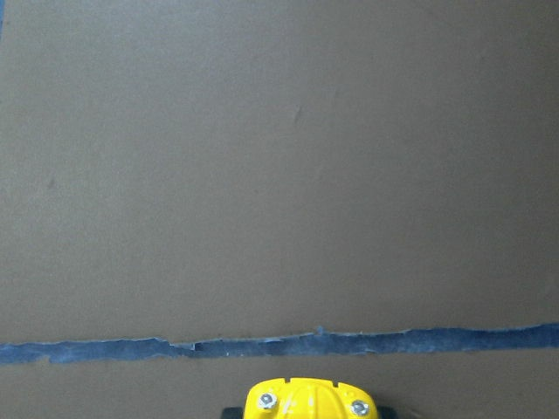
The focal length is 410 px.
In camera coordinates, the spot at pixel column 230, row 182 has a depth of 7.7 inches.
The segment joining the spot at pixel column 223, row 174 and the spot at pixel column 160, row 258 has a length of 2.0 inches.
The camera is separated from the spot at pixel column 160, row 258 by 7.5 inches.
In this image, the depth of the spot at pixel column 223, row 174 is roughly 7.8 inches.
From the lens, the spot at pixel column 543, row 193 is about 7.1 inches away.
